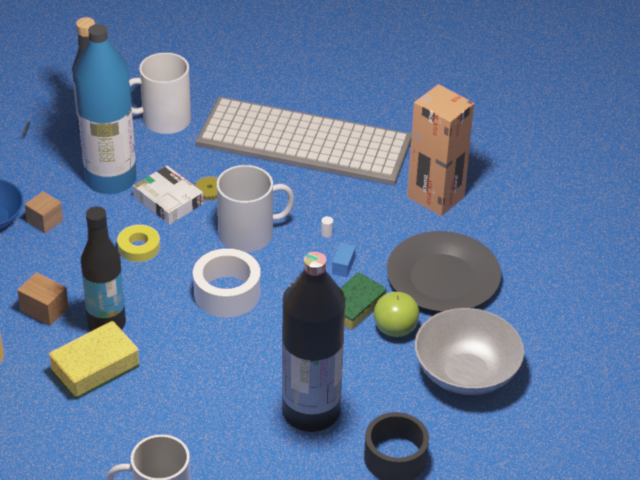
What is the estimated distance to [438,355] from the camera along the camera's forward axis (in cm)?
254.2

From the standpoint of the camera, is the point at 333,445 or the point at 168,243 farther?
the point at 168,243

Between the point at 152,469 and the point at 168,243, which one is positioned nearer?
the point at 152,469

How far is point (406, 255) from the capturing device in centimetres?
269.5

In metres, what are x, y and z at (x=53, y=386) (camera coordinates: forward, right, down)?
(2.492, -0.400, 0.220)

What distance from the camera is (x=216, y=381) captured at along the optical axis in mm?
2506

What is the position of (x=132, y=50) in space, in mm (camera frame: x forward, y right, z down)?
(3096, -350, -353)

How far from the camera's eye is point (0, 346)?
8.233 ft

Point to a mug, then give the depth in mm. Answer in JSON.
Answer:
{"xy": [248, 207], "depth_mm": 2643}

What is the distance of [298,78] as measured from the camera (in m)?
3.045

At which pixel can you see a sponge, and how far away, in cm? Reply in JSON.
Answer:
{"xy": [94, 360], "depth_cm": 247.7}

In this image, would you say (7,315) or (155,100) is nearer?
(7,315)

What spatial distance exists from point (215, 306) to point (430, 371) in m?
0.364

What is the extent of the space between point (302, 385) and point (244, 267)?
328mm

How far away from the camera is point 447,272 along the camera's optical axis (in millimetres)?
2680

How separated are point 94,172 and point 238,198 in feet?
0.818

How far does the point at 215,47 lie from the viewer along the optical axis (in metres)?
3.107

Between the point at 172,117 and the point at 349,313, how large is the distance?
1.809ft

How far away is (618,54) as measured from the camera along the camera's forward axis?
3117mm
